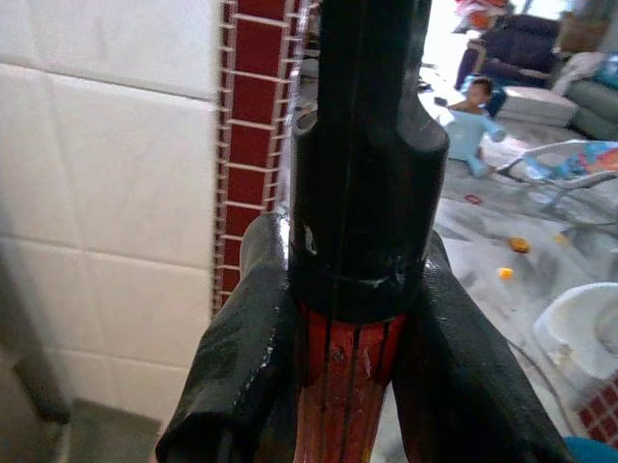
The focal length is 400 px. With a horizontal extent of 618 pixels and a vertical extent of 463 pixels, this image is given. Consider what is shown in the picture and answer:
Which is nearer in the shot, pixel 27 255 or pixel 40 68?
pixel 40 68

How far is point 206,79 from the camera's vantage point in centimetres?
38.0

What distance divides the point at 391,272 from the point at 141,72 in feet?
1.314

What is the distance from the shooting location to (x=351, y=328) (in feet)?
0.213

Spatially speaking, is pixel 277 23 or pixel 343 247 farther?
pixel 277 23

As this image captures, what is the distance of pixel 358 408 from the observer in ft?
0.260

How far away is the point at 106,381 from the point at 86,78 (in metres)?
0.576

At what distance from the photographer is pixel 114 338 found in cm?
64.4

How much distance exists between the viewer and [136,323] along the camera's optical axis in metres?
0.614

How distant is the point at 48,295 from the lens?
59.3 cm

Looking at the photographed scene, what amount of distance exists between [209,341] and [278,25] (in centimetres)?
33.4

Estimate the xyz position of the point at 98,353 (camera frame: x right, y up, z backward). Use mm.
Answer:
(-367, -214, -677)

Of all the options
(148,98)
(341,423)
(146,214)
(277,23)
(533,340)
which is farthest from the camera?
(533,340)

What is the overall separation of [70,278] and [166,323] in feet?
0.495

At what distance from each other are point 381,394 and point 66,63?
442mm

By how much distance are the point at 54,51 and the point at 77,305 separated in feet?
1.245

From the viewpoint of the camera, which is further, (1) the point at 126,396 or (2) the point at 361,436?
(1) the point at 126,396

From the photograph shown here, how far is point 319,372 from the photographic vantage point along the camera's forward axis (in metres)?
0.073

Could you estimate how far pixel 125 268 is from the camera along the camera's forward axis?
0.544 meters

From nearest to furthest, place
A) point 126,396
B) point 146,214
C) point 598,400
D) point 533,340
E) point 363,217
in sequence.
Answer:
point 363,217 → point 146,214 → point 126,396 → point 598,400 → point 533,340

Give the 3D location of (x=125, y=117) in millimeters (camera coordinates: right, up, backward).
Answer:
(-195, 118, -412)

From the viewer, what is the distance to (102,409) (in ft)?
2.566

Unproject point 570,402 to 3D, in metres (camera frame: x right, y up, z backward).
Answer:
(0.671, -0.450, -1.017)
